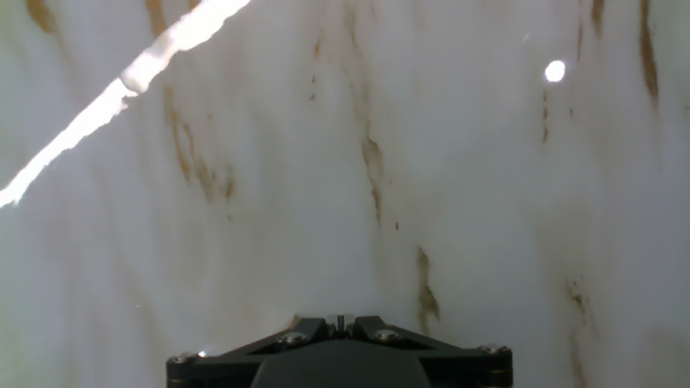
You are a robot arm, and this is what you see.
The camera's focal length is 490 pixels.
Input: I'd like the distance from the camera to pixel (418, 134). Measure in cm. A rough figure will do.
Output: 27 centimeters.
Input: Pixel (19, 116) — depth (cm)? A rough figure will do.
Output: 29 centimeters.
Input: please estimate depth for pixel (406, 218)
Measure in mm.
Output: 274 millimeters.
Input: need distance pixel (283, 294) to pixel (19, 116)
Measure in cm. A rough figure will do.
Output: 19 centimeters.
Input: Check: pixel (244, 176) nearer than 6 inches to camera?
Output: No.
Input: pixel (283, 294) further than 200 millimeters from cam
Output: Yes.
